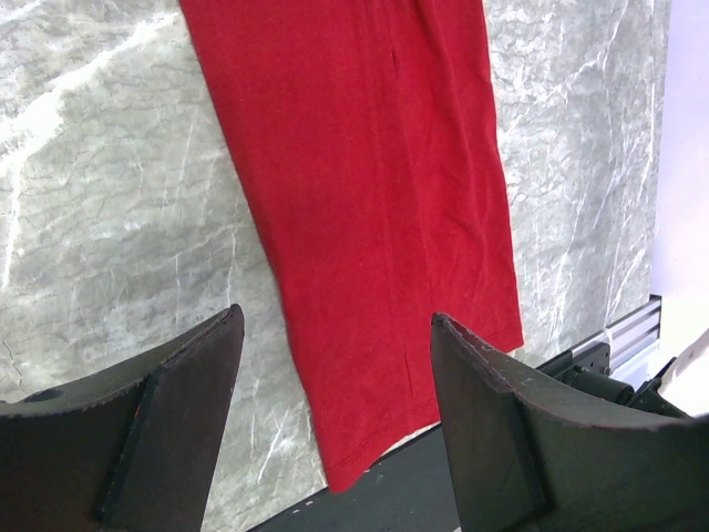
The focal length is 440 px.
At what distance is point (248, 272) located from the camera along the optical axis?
26.0cm

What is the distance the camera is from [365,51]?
27.8 cm

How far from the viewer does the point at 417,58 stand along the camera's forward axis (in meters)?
0.305

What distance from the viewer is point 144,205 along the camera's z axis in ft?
0.726

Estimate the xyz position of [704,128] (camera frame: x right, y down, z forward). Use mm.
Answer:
(472, -189, 577)

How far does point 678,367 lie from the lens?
380 millimetres

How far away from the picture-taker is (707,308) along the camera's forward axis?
24.81 inches

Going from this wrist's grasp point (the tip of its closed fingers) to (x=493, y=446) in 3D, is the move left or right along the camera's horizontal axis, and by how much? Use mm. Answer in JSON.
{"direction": "right", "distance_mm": 33}

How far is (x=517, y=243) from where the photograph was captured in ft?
1.388

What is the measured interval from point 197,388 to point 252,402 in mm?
177

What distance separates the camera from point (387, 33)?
284mm

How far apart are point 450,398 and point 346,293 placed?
7.14 inches

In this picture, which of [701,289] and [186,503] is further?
[701,289]

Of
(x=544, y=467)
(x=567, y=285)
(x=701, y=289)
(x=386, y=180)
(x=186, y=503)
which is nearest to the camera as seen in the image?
(x=544, y=467)

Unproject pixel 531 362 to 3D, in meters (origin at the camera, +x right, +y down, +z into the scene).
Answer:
(0.194, 0.102, 0.470)

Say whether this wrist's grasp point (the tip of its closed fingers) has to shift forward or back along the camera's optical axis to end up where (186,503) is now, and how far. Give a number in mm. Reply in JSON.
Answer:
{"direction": "back", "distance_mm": 47}

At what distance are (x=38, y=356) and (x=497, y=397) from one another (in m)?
0.215

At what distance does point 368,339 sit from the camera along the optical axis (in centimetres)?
31.5

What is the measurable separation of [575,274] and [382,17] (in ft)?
1.209

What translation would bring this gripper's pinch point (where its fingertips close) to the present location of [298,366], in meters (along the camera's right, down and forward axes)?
(-0.030, 0.046, 0.136)

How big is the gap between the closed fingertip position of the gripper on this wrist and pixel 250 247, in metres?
0.127

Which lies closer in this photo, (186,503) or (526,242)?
(186,503)

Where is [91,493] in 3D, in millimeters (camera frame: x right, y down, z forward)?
(-41, 35, 67)

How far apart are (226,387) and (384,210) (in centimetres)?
19.9

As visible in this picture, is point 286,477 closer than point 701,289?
Yes

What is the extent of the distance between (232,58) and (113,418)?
0.215 meters

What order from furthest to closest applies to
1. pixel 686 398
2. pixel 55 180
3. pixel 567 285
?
1. pixel 567 285
2. pixel 686 398
3. pixel 55 180
